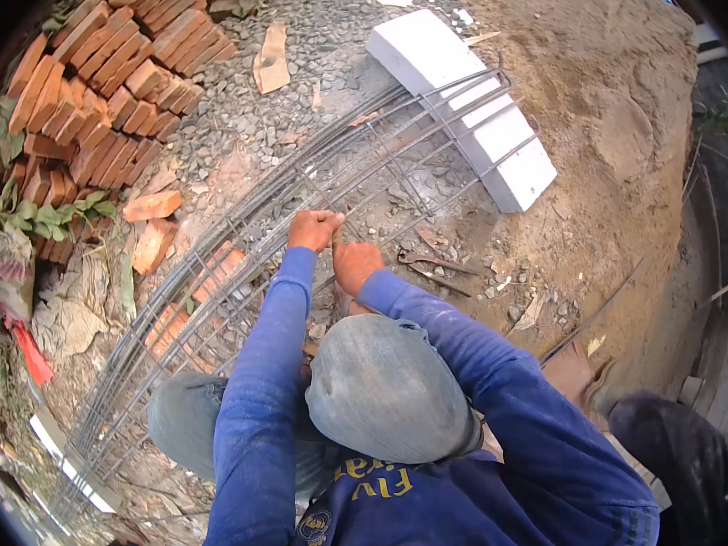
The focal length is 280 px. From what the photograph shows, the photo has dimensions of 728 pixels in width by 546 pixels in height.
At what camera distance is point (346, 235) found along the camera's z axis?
64.4cm

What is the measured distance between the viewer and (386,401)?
0.19m

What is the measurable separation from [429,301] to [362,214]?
0.33 metres

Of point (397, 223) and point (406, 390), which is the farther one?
point (397, 223)

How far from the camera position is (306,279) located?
41.2 centimetres

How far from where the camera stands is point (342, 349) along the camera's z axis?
0.720ft

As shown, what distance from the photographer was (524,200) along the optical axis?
1.968 feet

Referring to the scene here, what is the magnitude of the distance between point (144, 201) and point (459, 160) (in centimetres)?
80.3

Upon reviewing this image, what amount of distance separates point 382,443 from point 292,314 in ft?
0.74

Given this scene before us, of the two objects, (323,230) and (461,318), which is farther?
(323,230)

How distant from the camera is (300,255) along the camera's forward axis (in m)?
0.42

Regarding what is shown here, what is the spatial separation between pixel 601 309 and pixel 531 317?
0.32 m

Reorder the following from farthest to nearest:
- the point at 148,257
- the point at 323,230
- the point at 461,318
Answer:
the point at 148,257, the point at 323,230, the point at 461,318

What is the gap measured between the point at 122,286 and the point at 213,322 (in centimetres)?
31.5

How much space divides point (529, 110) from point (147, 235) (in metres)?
1.11

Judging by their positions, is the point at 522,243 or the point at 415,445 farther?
the point at 522,243

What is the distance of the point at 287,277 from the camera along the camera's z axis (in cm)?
39.2

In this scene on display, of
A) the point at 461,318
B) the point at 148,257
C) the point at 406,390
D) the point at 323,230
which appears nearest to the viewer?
the point at 406,390

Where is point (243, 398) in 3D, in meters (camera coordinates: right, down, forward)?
(-0.139, 0.141, 0.273)

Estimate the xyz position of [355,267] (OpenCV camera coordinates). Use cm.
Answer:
(-1.3, -0.9, 45.2)

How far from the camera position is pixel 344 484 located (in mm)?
261

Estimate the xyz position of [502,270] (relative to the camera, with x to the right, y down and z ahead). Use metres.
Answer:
(0.391, -0.010, 0.721)

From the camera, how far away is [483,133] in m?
0.55
